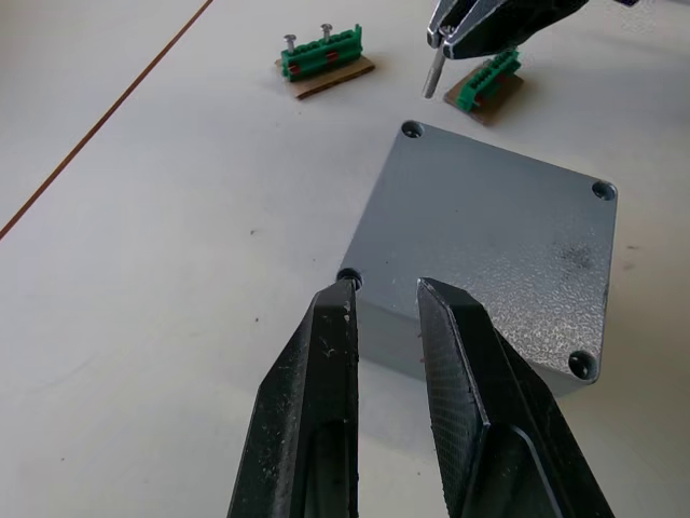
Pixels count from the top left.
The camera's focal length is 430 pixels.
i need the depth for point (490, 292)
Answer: 12.2cm
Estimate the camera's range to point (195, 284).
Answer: 17.7cm
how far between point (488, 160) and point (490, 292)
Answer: 5.1cm
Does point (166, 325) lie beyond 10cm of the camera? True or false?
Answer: true
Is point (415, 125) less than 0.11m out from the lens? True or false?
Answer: false
